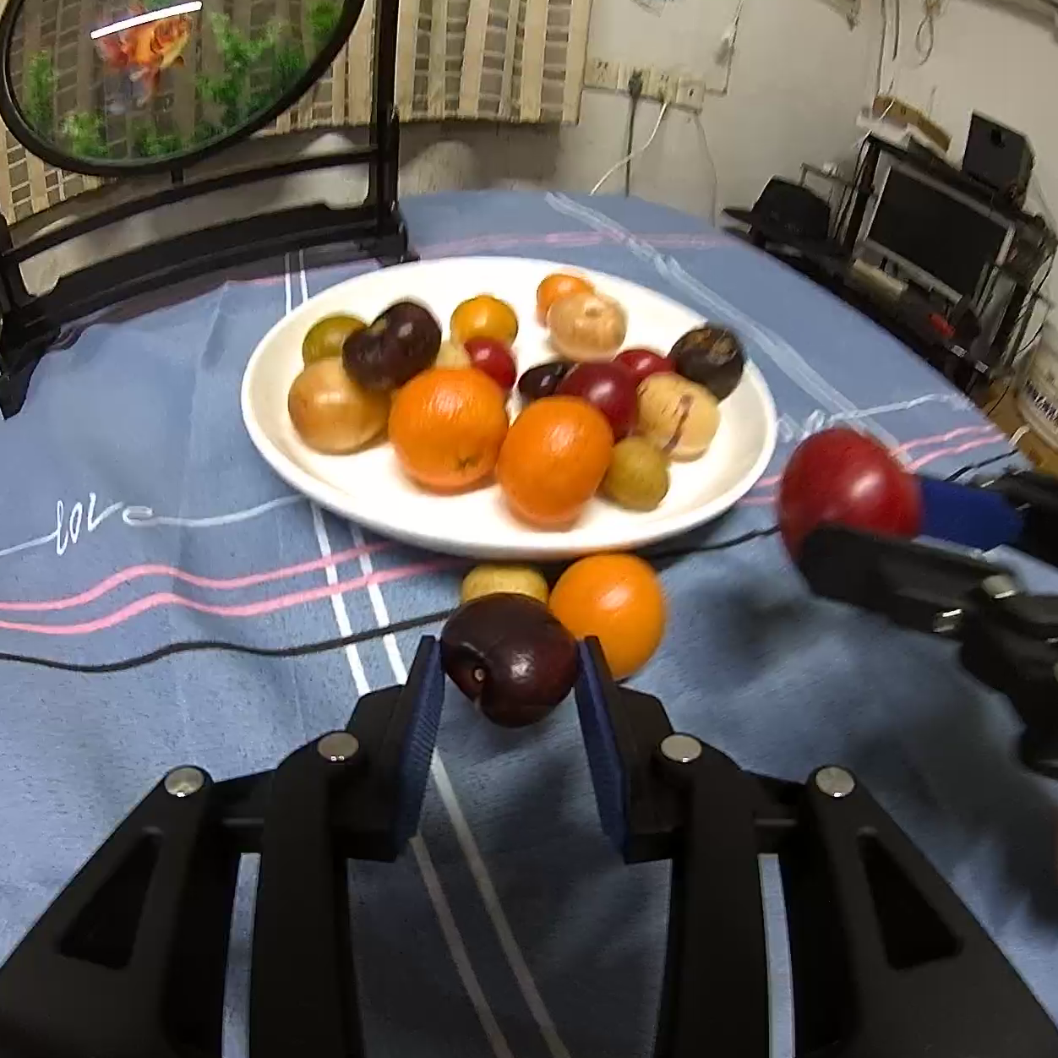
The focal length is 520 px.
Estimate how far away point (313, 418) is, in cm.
19.9
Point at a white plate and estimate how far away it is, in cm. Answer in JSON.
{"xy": [305, 480], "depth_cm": 16.4}
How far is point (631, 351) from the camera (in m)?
0.248
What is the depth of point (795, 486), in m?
0.112
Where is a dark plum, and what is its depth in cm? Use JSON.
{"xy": [509, 659], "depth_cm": 10.6}
